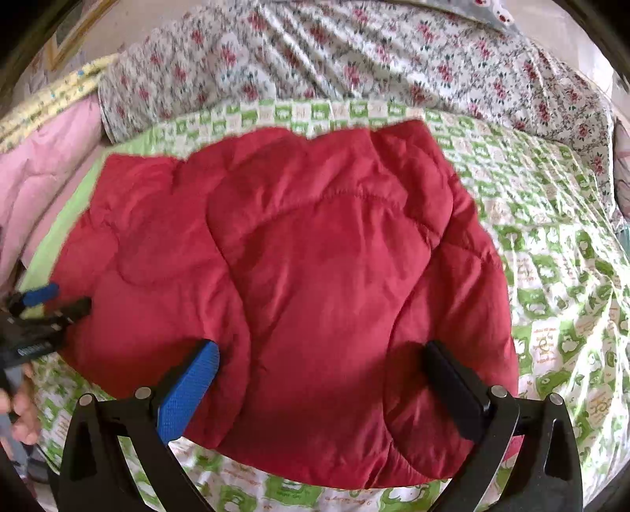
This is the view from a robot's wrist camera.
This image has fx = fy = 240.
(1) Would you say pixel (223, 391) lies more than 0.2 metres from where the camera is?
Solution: no
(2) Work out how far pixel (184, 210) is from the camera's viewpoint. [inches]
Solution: 6.5 inches
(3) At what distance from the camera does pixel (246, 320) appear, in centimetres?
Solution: 11.0 centimetres
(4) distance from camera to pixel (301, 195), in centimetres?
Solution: 15.6 centimetres
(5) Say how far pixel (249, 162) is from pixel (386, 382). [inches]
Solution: 7.9 inches
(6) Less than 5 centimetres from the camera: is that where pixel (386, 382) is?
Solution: no
